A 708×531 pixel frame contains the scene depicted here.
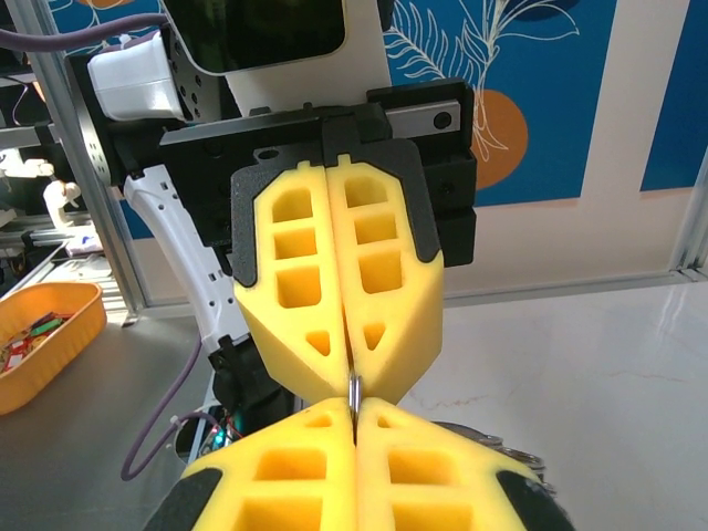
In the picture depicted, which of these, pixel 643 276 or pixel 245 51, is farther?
pixel 643 276

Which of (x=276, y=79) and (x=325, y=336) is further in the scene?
(x=276, y=79)

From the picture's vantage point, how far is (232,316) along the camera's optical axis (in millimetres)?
435

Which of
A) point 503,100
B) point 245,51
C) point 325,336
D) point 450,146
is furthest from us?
point 503,100

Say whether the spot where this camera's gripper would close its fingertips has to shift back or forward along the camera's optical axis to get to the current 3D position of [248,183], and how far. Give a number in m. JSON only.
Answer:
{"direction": "forward", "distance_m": 0.024}

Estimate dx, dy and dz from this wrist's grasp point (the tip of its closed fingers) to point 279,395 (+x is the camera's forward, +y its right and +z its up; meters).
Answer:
(0.362, -0.077, -0.103)

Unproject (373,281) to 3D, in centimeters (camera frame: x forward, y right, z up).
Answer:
(10.7, 0.5, -0.4)

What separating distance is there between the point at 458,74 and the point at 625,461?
536 mm

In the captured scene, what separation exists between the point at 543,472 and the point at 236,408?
323 millimetres

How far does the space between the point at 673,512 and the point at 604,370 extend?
19.1 cm

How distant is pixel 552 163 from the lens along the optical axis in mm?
714

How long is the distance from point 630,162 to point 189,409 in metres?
0.784

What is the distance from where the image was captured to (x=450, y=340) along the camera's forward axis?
64.0 centimetres

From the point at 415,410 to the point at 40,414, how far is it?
484mm

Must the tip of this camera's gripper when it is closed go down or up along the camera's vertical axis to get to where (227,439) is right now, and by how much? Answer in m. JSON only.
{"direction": "down", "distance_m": 0.164}

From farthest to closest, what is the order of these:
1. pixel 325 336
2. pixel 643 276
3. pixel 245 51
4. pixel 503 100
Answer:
1. pixel 643 276
2. pixel 503 100
3. pixel 245 51
4. pixel 325 336

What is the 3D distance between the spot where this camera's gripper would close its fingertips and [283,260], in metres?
0.040

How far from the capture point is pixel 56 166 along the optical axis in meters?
1.014

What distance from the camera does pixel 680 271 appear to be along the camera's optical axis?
2.632ft

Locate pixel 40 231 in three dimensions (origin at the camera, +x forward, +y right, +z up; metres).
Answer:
(1.058, -0.765, 0.083)

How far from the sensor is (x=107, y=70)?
363mm

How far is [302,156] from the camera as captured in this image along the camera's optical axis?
124 mm

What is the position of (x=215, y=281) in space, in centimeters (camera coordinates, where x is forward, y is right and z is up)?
(43.7, -13.7, -1.6)

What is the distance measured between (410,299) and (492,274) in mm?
762

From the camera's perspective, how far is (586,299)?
70.7 cm

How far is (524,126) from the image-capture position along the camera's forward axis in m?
0.680

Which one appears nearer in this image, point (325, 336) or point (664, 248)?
point (325, 336)
